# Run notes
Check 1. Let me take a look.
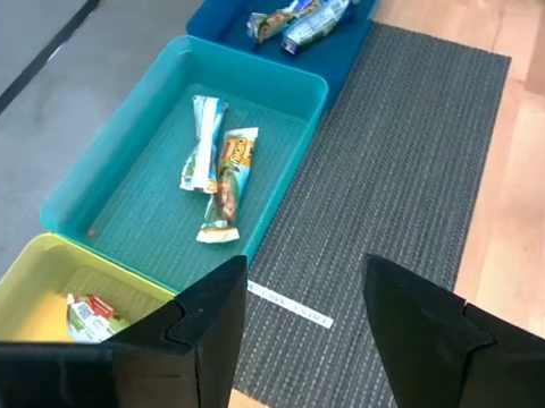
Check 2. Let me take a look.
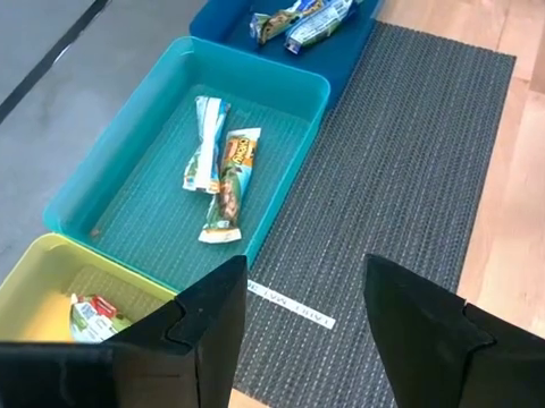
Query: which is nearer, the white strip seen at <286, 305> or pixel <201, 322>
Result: Depth-wise, of the white strip seen at <286, 305> and pixel <201, 322>, the nearer is pixel <201, 322>.
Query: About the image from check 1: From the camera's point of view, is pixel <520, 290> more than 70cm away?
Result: no
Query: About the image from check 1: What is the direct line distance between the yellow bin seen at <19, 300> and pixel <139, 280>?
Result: Measured point to point, the yellow bin seen at <19, 300> and pixel <139, 280> are 11.3cm apart.
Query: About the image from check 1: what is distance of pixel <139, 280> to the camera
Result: The camera depth at pixel <139, 280> is 30.1cm.
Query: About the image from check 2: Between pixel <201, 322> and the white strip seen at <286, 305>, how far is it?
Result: In the real scene, the white strip seen at <286, 305> and pixel <201, 322> are separated by 29.3cm, point to point.
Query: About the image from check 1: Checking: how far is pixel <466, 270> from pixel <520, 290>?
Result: A straight line from pixel <466, 270> to pixel <520, 290> would be 5.1cm long.
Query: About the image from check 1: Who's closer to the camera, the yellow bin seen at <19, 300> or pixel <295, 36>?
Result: Looking at the yellow bin seen at <19, 300> and pixel <295, 36>, what sits nearer the lens is the yellow bin seen at <19, 300>.
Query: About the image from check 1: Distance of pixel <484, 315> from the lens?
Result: Relative to the camera, pixel <484, 315> sits at a depth of 6.9cm.
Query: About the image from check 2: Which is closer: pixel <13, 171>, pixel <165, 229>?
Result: Between pixel <13, 171> and pixel <165, 229>, the lens is nearest to pixel <165, 229>.
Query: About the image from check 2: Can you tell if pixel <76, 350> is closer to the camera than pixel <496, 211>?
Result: yes
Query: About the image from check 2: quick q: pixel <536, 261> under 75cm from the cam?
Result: yes
